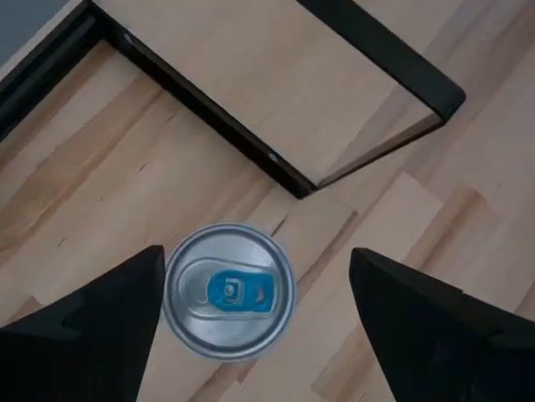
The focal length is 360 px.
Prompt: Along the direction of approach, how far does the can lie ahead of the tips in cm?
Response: 1.6

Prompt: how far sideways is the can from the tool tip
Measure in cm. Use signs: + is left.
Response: +1.2

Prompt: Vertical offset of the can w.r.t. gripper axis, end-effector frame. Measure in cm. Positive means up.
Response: -1.6

